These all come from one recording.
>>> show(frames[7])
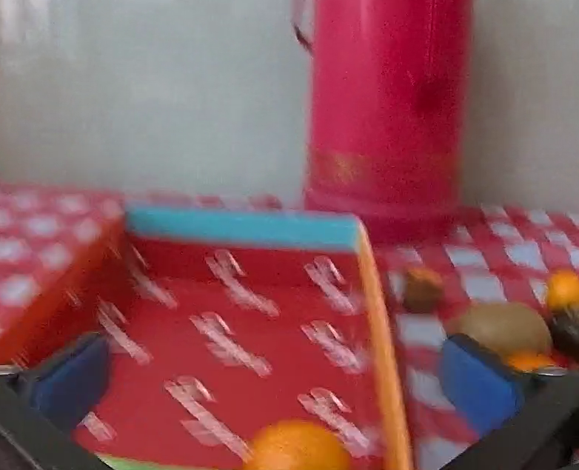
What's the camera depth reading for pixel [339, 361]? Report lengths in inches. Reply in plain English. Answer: It's roughly 12.3 in from the lens.
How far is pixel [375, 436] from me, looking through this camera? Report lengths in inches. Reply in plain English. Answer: 9.5 in, roughly.
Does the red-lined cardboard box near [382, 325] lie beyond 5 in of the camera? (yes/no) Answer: Yes
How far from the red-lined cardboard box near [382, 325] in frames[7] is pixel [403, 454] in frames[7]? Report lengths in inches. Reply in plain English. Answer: My estimate is 3.3 in.
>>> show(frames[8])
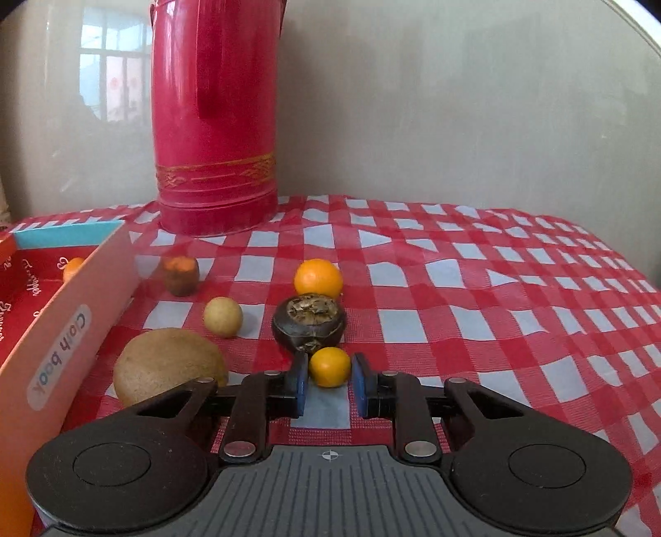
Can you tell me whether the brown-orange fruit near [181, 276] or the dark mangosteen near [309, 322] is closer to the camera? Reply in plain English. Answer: The dark mangosteen is closer.
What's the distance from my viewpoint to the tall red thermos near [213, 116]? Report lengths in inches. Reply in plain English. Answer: Approximately 9.5 in.
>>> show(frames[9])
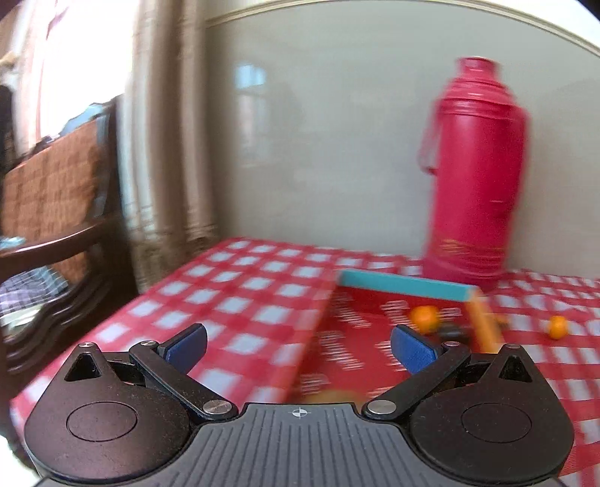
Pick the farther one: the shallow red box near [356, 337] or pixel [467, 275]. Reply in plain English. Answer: The more distant is pixel [467, 275].
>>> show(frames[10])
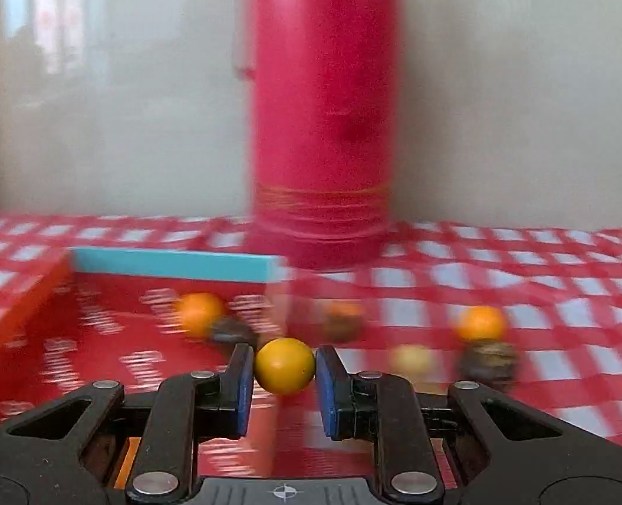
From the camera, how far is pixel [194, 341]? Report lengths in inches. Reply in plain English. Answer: Roughly 11.9 in from the viewpoint.
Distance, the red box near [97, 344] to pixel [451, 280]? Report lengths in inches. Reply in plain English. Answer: I'd say 12.2 in.
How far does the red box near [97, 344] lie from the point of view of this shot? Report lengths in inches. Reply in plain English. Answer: 11.4 in or so.
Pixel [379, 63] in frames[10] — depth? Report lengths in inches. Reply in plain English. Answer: Pixel [379, 63] in frames[10] sits about 13.4 in away.
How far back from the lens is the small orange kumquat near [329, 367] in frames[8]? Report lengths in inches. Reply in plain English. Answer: Its depth is about 6.1 in.
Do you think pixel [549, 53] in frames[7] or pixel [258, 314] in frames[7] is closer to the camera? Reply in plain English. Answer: It looks like pixel [258, 314] in frames[7] is nearer.
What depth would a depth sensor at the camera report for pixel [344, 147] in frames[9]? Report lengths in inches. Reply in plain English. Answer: 20.1 in or so.
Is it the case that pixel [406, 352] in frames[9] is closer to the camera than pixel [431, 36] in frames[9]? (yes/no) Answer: Yes
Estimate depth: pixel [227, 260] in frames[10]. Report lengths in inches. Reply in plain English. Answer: About 12.2 in from the camera.
